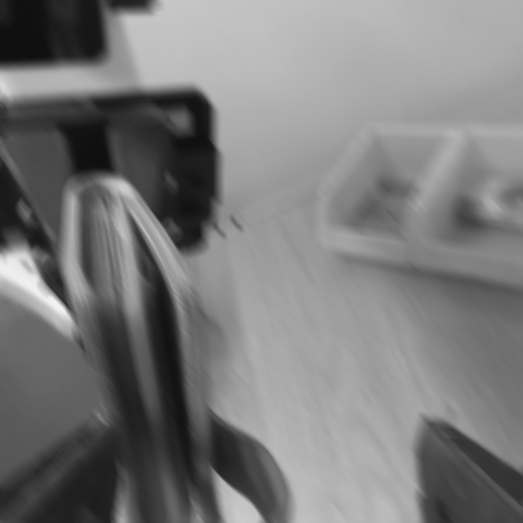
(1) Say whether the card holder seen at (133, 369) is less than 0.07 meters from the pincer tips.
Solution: Yes
